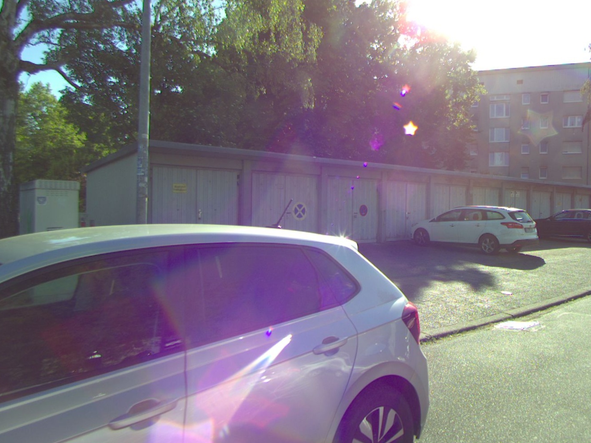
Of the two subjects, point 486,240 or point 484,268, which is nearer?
point 484,268

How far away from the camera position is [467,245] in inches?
620

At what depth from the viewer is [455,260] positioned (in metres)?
11.3

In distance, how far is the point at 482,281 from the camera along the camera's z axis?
8728 millimetres

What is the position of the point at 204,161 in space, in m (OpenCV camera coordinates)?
(-2.42, -1.57, 12.19)

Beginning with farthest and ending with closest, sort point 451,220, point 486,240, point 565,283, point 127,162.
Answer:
point 451,220
point 486,240
point 127,162
point 565,283

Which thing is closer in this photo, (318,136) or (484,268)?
(484,268)

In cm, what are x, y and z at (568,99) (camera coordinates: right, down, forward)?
(2918, -1251, 4462)

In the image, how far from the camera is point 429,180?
58.2 ft

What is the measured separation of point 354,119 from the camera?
26.7 m

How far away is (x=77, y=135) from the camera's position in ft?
153

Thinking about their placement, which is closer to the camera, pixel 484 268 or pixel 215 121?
pixel 484 268

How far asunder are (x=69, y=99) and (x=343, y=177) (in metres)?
10.5

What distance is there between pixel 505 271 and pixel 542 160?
4279 centimetres

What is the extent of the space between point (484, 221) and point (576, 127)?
1580 inches

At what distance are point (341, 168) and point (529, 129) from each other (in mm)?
40357

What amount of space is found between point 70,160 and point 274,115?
1011 inches

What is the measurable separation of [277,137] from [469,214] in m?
13.7

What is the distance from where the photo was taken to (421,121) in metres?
34.0

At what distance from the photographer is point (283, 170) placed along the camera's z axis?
45.0 feet

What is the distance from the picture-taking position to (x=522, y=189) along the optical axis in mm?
22197

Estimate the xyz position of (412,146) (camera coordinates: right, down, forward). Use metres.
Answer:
(9.60, -5.91, 35.54)

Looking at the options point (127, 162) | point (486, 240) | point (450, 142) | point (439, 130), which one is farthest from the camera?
point (450, 142)
